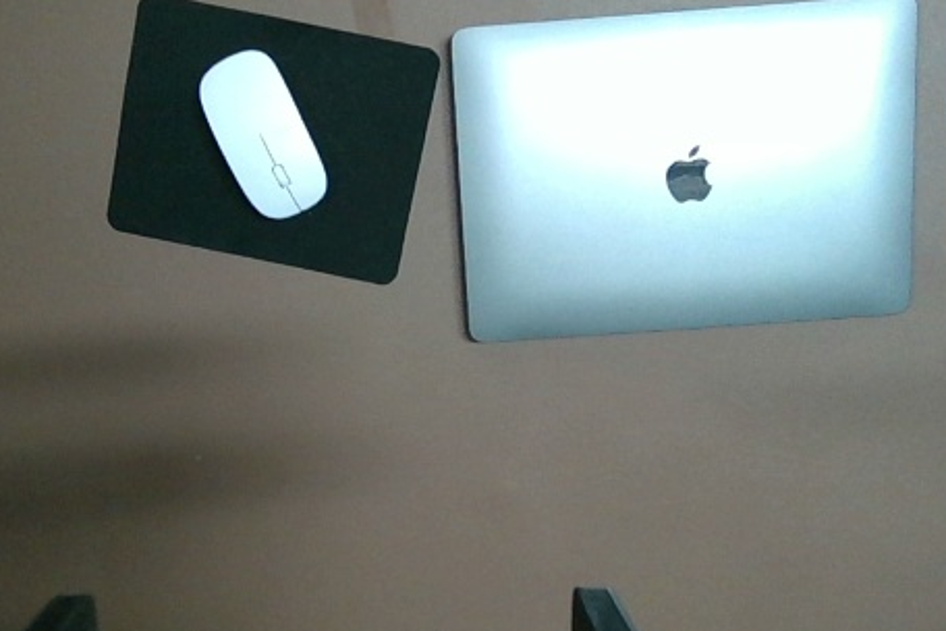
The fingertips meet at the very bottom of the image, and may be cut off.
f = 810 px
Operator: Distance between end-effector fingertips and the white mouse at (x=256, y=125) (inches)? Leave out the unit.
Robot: 16.1
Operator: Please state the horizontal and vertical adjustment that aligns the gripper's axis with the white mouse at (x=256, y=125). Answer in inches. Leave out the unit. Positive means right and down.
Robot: (-3.1, -5.8)
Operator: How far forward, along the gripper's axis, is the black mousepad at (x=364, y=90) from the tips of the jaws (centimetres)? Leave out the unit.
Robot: 39.1
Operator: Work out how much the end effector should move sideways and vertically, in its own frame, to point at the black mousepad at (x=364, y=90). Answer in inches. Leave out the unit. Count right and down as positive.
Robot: (-0.3, -6.8)
